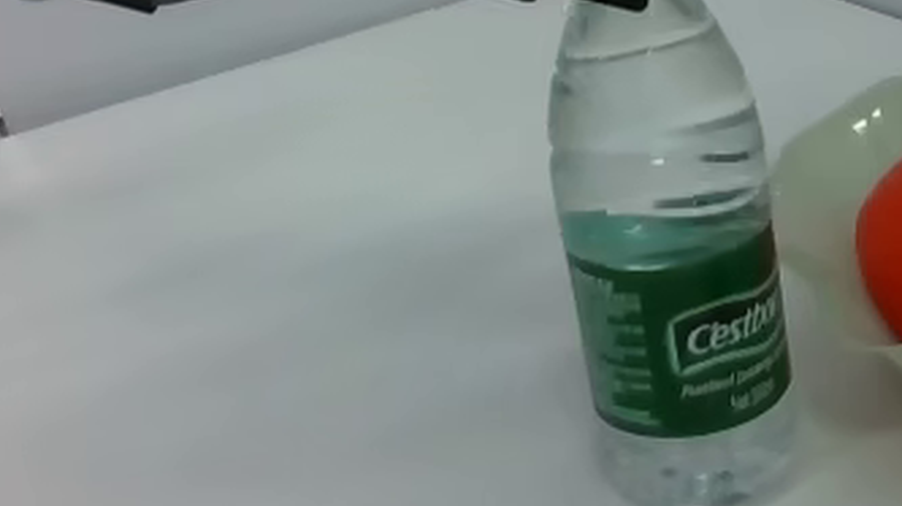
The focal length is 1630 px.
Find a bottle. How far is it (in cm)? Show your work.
Location: (656, 133)
Endpoints: (558, 208), (768, 182)
Size in pixels = sqrt((768 - 558)**2 + (208 - 182)**2) = 212 px
Actual size ~ 5.8 cm
Distance from the camera = focal length * actual size / size in pixels = 1630 * 5.8 / 212 = 44.6 cm
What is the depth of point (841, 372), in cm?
54.2
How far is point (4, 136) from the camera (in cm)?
90.1
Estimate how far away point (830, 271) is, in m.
0.521
